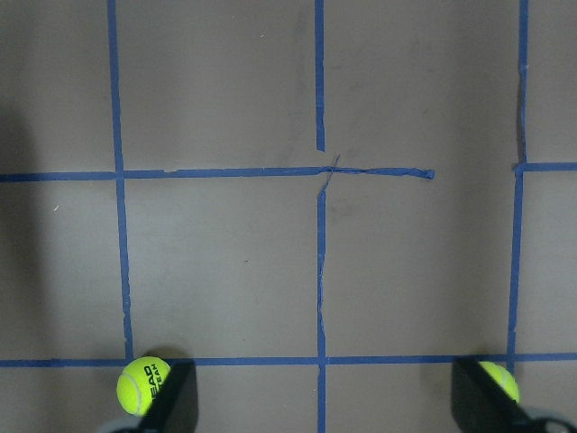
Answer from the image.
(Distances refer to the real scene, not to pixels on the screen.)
| distance from point column 142, row 77 to point column 82, row 200 | 166 mm. |
| point column 130, row 229 depth value | 512 mm. |
| point column 259, row 230 range from camera | 511 mm. |
| real distance point column 122, row 125 to point column 306, row 161 | 224 mm. |
| spatial distance point column 130, row 229 to point column 398, row 161 | 335 mm. |
| point column 82, row 200 z-depth | 509 mm. |
| point column 306, row 161 camera distance | 500 mm. |
